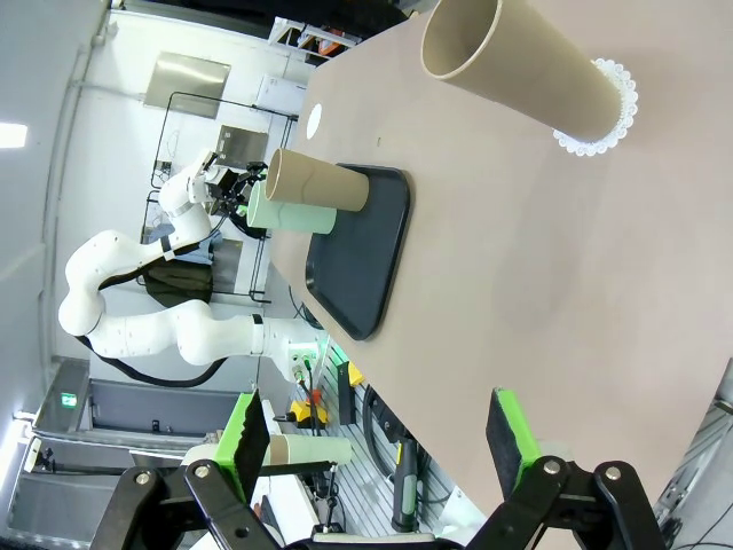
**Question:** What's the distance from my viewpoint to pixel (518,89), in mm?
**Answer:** Somewhere near 246 millimeters.

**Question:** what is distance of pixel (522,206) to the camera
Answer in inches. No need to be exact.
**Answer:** Estimated at 15 inches.

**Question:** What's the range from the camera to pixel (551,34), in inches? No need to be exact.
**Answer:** That's 9 inches.

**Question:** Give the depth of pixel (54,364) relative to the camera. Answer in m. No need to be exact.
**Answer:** I'd say 3.69 meters.

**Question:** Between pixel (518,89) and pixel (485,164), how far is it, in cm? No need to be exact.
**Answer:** That's roughly 19 centimeters.

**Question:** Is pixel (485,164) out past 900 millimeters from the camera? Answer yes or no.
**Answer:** no

